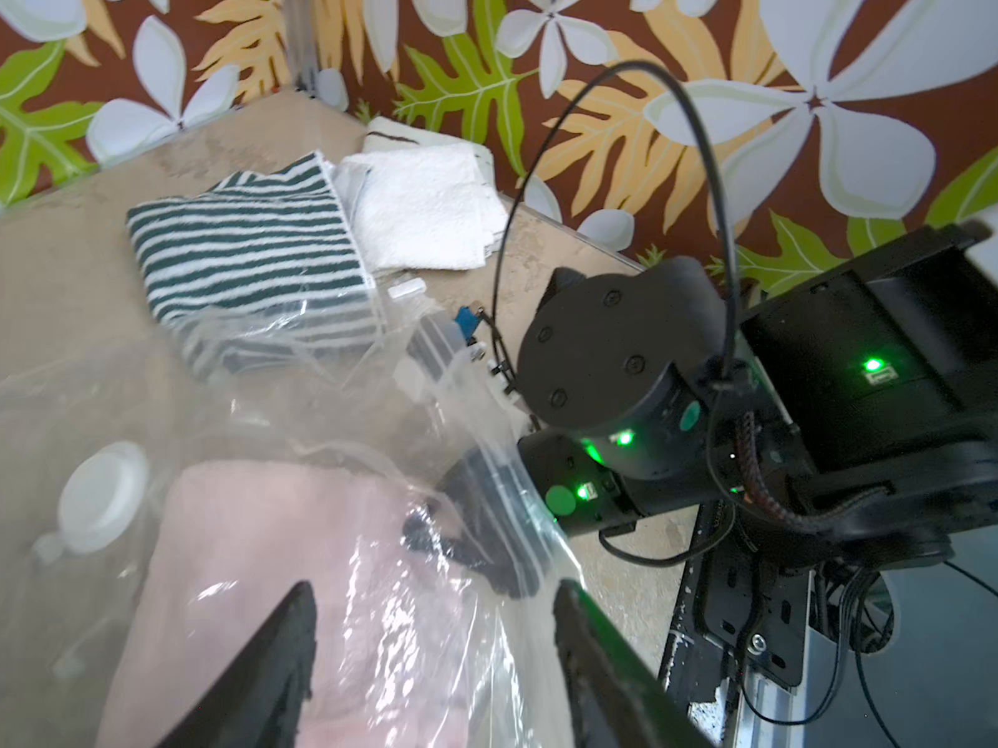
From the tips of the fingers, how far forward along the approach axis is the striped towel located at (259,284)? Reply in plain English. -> That'd be 12.3 inches.
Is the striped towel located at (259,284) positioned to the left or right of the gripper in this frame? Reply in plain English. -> That's left.
